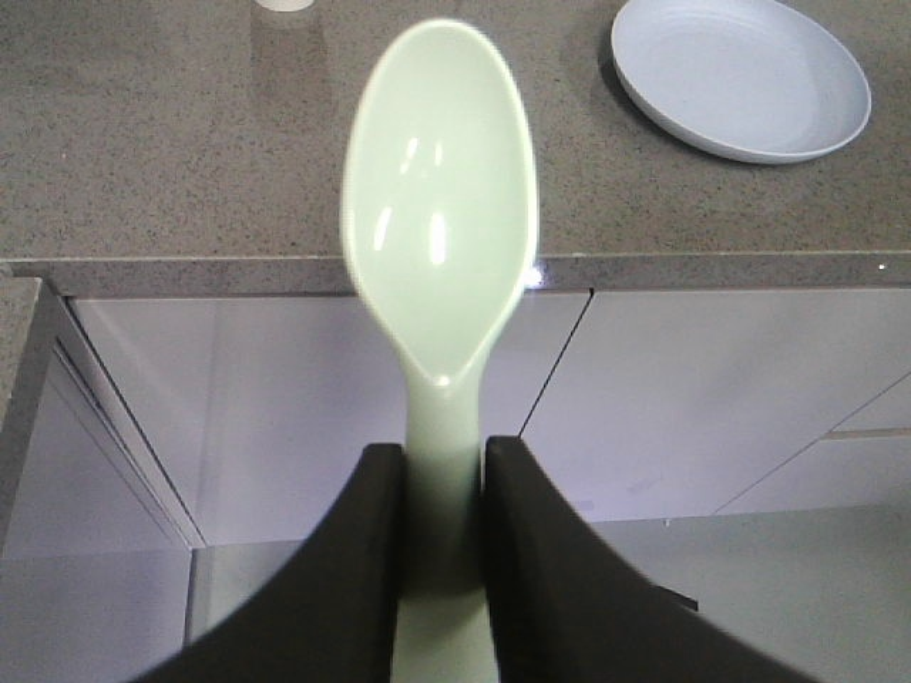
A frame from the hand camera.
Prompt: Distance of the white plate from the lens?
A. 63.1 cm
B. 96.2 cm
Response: A.

